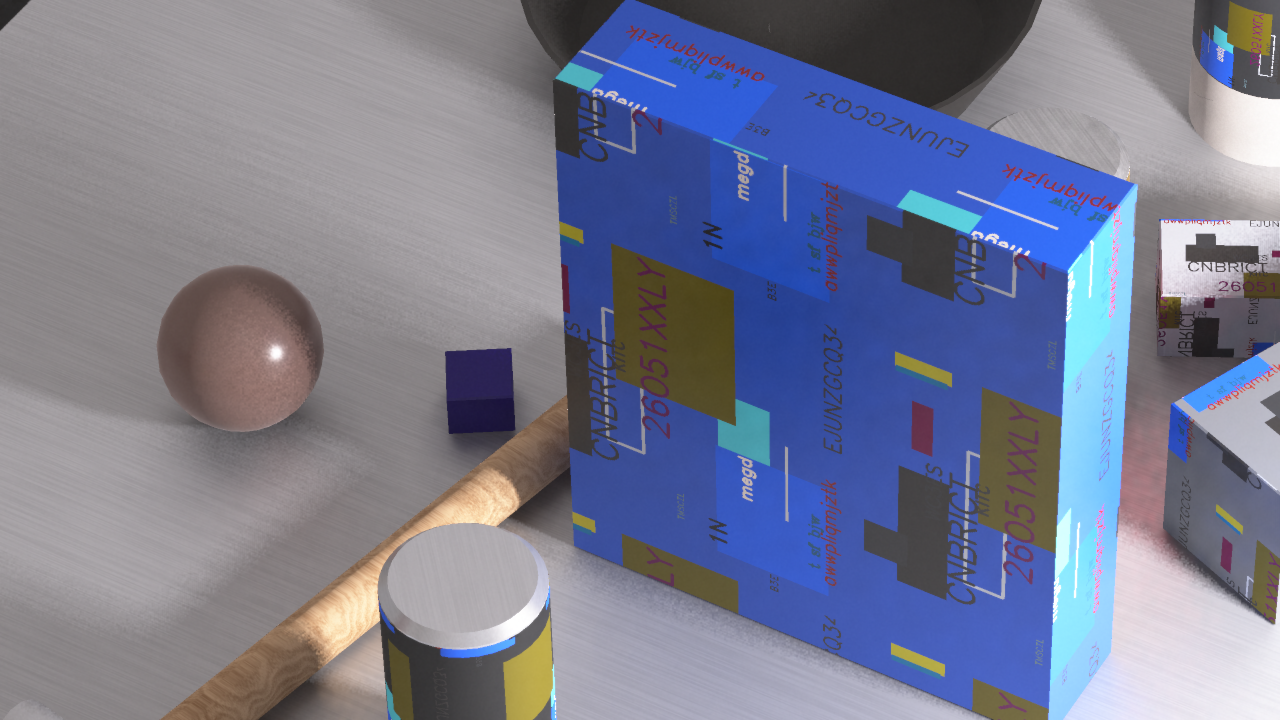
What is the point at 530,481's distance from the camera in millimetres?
2232

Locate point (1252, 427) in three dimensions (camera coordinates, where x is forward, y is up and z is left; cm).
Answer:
(216.6, -2.7, -24.8)

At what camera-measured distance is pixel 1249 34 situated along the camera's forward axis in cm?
233.9

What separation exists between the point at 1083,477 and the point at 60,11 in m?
0.641

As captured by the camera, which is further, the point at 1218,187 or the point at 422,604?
the point at 1218,187

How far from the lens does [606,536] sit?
7.261 ft

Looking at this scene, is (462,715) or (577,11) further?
(577,11)

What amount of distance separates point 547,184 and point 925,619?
1.144ft

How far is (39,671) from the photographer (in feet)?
7.173

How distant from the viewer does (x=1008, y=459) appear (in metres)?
2.048

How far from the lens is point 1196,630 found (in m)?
2.188

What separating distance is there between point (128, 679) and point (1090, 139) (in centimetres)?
45.6

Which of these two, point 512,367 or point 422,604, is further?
point 512,367

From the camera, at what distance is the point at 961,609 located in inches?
83.50

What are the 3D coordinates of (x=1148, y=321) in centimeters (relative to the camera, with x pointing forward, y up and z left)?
(231.8, 1.7, -22.0)

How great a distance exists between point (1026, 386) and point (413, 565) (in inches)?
9.69

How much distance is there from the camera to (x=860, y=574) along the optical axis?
2.141 meters
